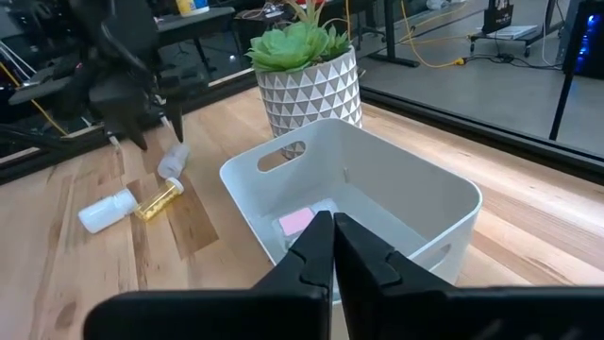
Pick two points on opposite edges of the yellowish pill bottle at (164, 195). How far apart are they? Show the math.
True span ≈ 6.6 cm
Edges: (139, 218), (179, 182)
Span in the image = sqrt((179 - 139)^2 + (218 - 182)^2) = 54 px
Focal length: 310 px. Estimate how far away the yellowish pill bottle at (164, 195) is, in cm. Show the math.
Depth = focal length * true span / span in the image = 310 * 6.6 / 54 = 37.9 cm
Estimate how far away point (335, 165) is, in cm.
35.3
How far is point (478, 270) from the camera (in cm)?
24.3
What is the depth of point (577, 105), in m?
2.11
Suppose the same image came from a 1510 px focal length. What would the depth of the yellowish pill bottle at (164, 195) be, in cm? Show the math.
Depth = focal length * true span / span in the image = 1510 * 6.6 / 54 = 184.6 cm
